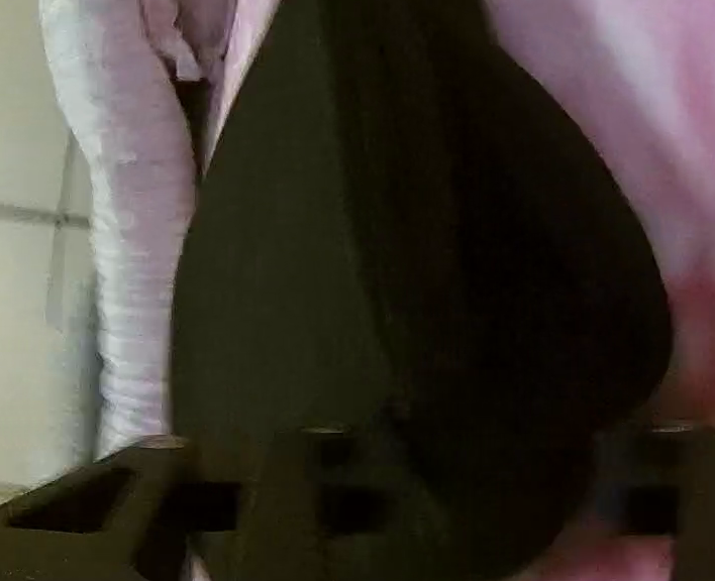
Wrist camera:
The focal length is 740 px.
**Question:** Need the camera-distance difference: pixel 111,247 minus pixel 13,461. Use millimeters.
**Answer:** -1384 millimetres, approximately.

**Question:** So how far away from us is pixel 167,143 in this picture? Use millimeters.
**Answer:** Maybe 875 millimetres.

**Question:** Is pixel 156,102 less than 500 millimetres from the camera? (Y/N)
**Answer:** N

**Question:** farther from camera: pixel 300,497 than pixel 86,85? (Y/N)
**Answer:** N

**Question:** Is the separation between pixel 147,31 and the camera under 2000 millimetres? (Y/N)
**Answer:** Y

